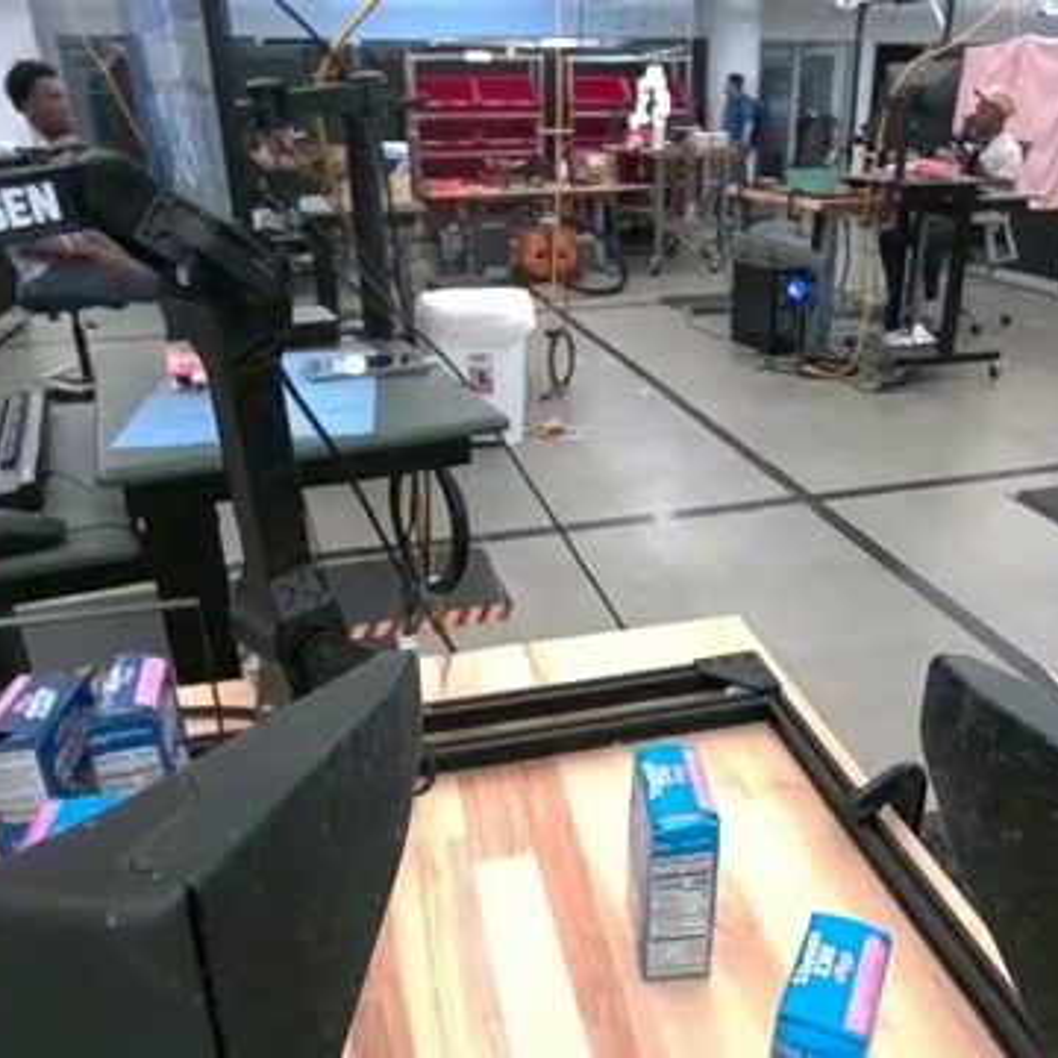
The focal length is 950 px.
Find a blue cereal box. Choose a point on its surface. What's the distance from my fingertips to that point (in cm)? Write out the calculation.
Where the fingertips would meet: pixel (680, 693), depth: about 10.9 cm
Blue cereal box: pixel (671, 806), depth: about 53.7 cm
Forward = object depth - fingertip depth = 53.7 - 10.9 = 42.8 cm
Right of the fingertips: about 3.7 cm
Down from the fingertips: about 13.7 cm
Total distance = sqrt(forward^2 + right^2 + down^2) = sqrt(42.8^2 + 3.7^2 + 13.7^2) = 45.1 cm
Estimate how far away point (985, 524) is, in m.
3.191
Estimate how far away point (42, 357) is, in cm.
462.0
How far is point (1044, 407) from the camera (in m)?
4.295
